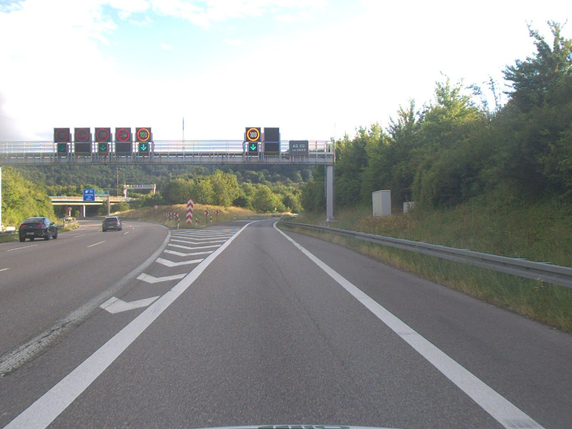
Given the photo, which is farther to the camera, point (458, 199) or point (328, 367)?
point (458, 199)

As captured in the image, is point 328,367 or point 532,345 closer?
point 328,367

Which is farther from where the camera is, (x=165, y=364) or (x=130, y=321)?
(x=130, y=321)

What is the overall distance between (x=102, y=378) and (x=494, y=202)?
22.8 meters

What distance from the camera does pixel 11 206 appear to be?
63.9 metres

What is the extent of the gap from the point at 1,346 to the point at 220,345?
251cm

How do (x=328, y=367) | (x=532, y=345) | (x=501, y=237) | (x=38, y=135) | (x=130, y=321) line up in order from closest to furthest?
1. (x=328, y=367)
2. (x=532, y=345)
3. (x=130, y=321)
4. (x=501, y=237)
5. (x=38, y=135)

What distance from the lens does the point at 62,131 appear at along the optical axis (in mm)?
50980

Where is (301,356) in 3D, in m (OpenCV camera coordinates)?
(0.18, 1.50, 6.41)

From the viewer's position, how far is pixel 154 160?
51.9 m

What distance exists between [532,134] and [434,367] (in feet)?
50.9

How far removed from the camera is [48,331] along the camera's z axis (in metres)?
7.51

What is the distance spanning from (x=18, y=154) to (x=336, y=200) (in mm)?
31748

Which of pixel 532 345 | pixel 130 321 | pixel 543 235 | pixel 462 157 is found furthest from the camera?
pixel 462 157

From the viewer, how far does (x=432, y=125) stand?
129 ft

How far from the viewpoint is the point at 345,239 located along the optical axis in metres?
30.1

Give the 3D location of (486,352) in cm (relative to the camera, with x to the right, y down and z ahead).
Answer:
(235, 154, 685)

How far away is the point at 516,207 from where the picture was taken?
2304cm

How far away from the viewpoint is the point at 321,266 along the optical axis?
17787 millimetres

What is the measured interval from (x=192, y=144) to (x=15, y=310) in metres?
44.7

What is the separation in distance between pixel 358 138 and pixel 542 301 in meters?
63.8

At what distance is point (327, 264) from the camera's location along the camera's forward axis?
1883 cm

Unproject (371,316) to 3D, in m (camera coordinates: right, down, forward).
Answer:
(1.35, 1.53, 9.10)
